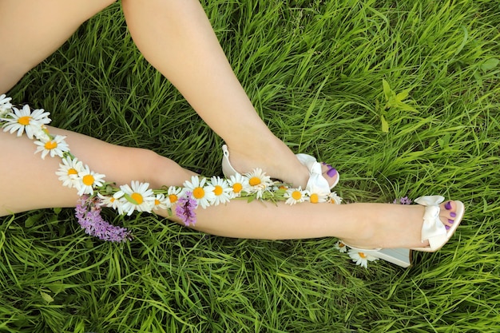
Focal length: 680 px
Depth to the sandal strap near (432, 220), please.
119.2 cm
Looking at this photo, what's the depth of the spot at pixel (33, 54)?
107.3 cm
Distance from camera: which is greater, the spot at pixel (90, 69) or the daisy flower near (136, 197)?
the spot at pixel (90, 69)
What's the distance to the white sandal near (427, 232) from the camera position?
119.0 cm
